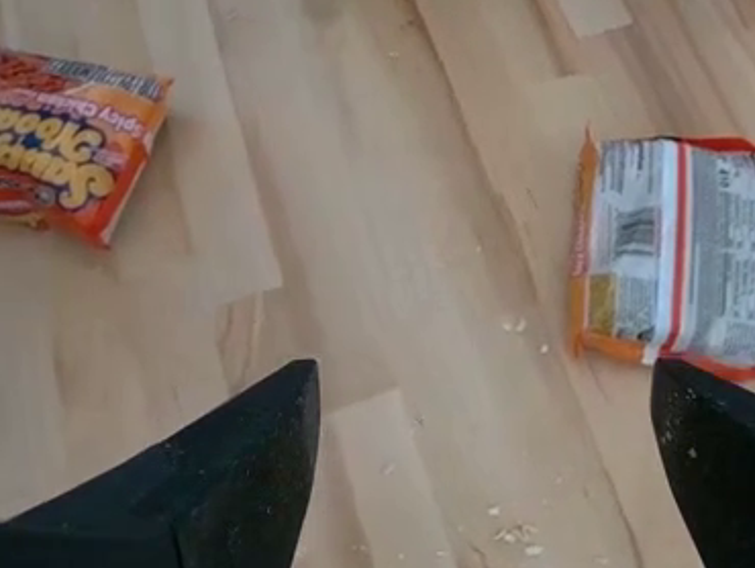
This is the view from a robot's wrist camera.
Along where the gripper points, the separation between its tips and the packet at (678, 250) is 0.24 m.
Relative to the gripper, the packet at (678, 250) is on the right.
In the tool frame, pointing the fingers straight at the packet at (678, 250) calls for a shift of 0.12 m right and 0.06 m down.
